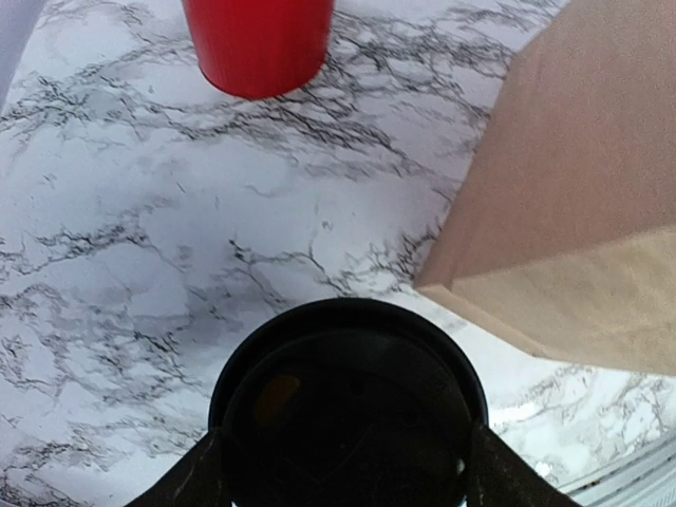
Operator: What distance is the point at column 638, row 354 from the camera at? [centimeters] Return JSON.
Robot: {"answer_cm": 12.4}
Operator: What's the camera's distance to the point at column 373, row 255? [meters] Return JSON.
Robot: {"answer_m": 0.242}
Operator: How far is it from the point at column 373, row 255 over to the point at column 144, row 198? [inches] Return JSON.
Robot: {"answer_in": 6.6}
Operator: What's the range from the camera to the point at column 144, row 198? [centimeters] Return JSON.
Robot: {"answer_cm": 22.3}
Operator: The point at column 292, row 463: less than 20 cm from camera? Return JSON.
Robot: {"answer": true}
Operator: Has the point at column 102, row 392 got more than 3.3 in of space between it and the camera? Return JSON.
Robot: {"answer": true}
